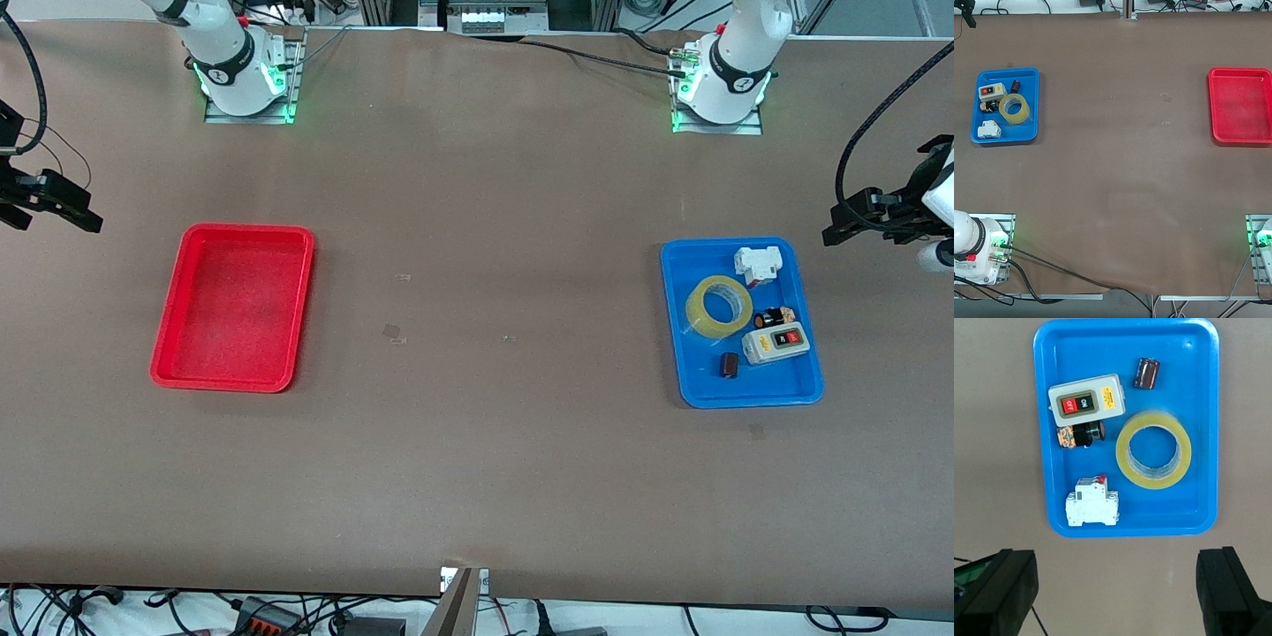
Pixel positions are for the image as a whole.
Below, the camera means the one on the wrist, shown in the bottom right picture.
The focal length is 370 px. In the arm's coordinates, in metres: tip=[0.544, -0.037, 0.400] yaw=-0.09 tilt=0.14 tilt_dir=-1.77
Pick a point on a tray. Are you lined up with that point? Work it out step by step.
Tray: pixel (1128, 325)
Spot straight below the gripper: (1136, 417)
Gap right in the image ≈ -0.009 m
Gap up in the image ≈ 0.128 m
Image right, in the arm's axes = (cos(yaw), sin(yaw)) = (cos(-0.09), sin(-0.09)) = (0.996, -0.090)
Image up, in the arm's axes = (-sin(yaw), cos(yaw)) = (0.090, 0.996)
Move = gap right × image right + gap up × image up = -0.009 × (0.996, -0.090) + 0.128 × (0.090, 0.996) = (0.003, 0.128) m
New position = tip + move = (0.544, -0.037) + (0.003, 0.128) = (0.547, 0.091) m
Distance to move = √(0.003² + 0.128²) = 0.128 m
Lined up (within 0.02 m)? 0.128 ≥ 0.02, so no
